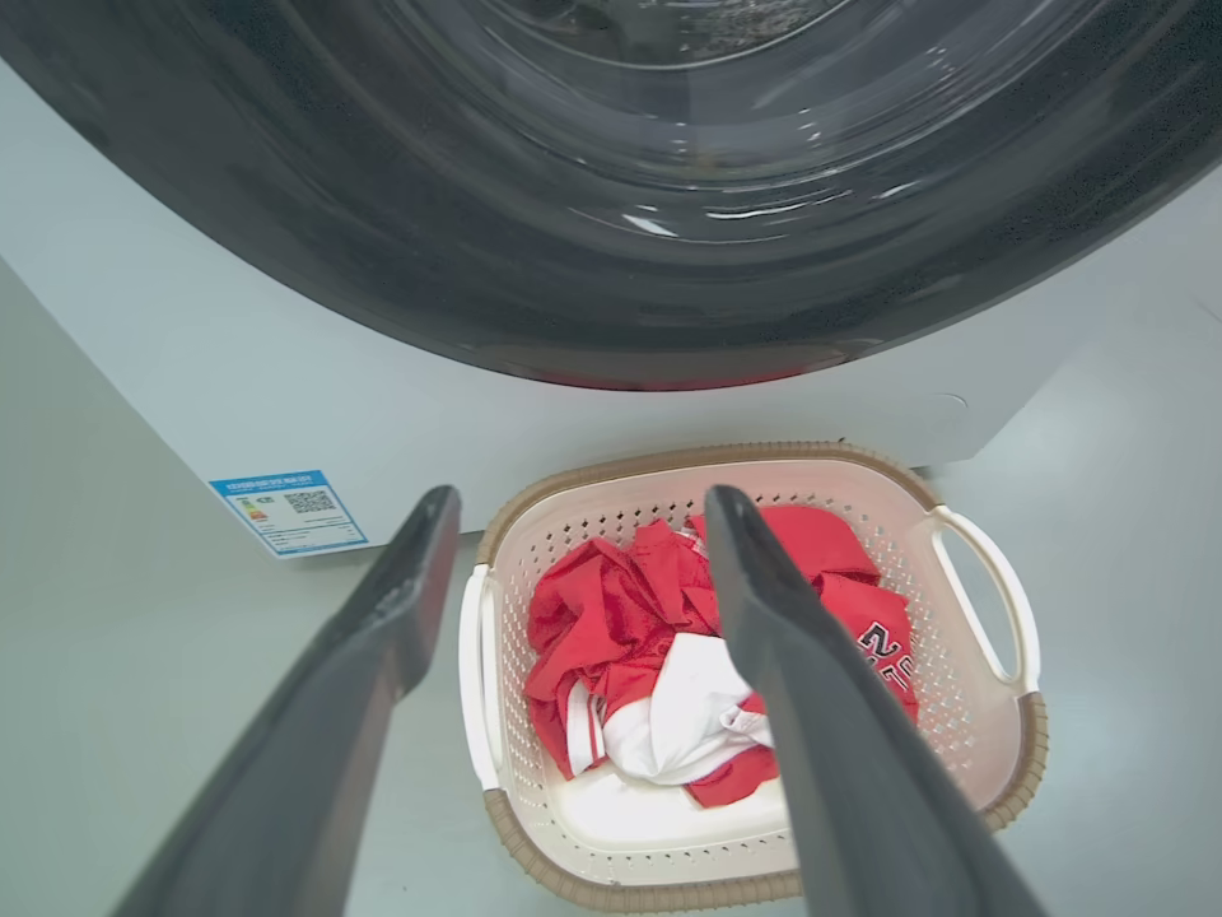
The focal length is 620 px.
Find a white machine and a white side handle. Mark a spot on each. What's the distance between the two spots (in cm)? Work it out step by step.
White machine: at (318, 415), depth ~ 35.3 cm
White side handle: at (477, 609), depth ~ 33.8 cm
Offset across the image ~ 14.2 cm
Depth offset = 35.3 - 33.8 = 1.5 cm
Total distance = sqrt(offset across the image**2 + depth offset**2) = sqrt(14.2**2 + 1.5**2) = 14.3 cm
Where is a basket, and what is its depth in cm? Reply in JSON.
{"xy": [607, 836], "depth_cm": 38.2}
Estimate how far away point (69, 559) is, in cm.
51.4
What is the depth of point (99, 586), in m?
0.503
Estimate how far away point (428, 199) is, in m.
0.237
